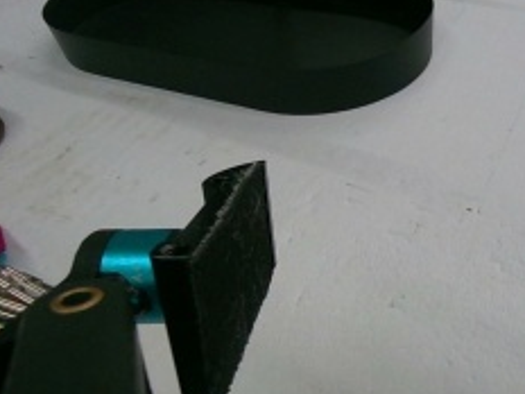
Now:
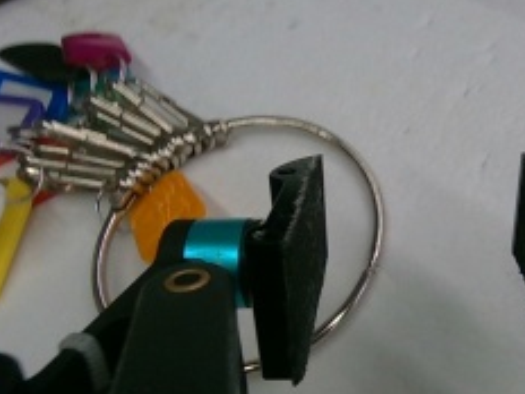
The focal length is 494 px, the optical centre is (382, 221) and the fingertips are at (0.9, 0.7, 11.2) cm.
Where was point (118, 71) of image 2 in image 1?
out of view
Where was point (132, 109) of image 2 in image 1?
[1, 293]
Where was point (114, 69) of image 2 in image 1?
out of view
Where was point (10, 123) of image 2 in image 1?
out of view
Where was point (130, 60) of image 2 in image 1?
[3, 248]
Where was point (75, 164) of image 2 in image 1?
out of view
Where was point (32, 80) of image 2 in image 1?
out of view
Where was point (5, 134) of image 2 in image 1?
out of view
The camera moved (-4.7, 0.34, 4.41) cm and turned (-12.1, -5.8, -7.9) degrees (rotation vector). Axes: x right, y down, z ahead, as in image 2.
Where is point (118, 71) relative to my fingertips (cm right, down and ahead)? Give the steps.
Same point in image 1: out of view, so can't triangulate
Depth by eye ~ 16.8 cm
Right of the camera = (x - centre x) * depth / focal length = (118 - 382) * 16.8 / 494 = -9.0 cm
Down from the camera = (y - centre y) * depth / focal length = (71 - 221) * 16.8 / 494 = -5.1 cm
Offset = (right, down, depth) - fingertips = (-9.0, -5.1, 16.8) - (0.9, 0.7, 11.2) = (-9.9, -5.8, 5.6) cm
Between the fingers? no
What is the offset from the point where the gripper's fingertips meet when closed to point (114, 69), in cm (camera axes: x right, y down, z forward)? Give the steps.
Same point in image 1: out of view, so can't triangulate
Depth by eye ~ 17.0 cm
Right of the camera = (x - centre x) * depth / focal length = (114 - 382) * 17.0 / 494 = -9.2 cm
Down from the camera = (y - centre y) * depth / focal length = (69 - 221) * 17.0 / 494 = -5.2 cm
Offset = (right, down, depth) - fingertips = (-9.2, -5.2, 17.0) - (0.9, 0.7, 11.2) = (-10.1, -5.9, 5.8) cm
Between the fingers? no
